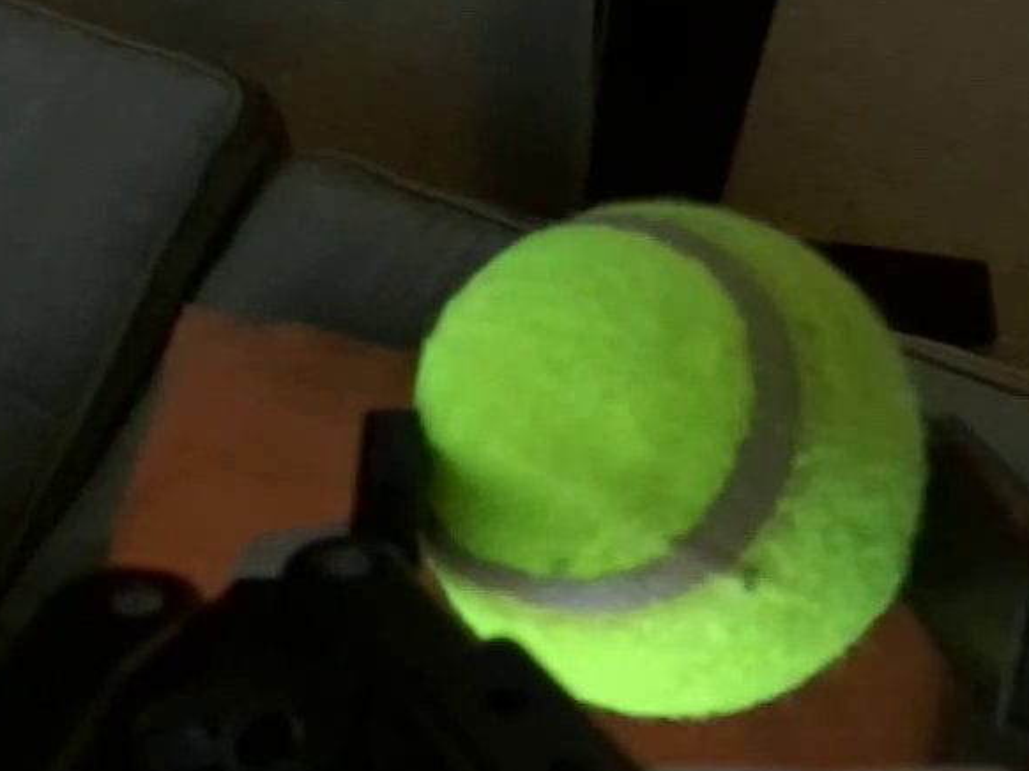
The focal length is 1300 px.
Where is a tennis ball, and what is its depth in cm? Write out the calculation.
Pixel: (660, 386)
Edge pixels: (655, 204), (688, 716)
Apparent span = sqrt((688 - 655)^2 + (716 - 204)^2) = 513 px
Actual span ≈ 6.1 cm
Distance from the camera = focal length * actual span / apparent span = 1300 * 6.1 / 513 = 15.5 cm
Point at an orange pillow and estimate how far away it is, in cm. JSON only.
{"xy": [243, 474], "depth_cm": 58.9}
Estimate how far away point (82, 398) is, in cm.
76.8
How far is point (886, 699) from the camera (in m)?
0.517
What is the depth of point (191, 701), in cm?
11.2
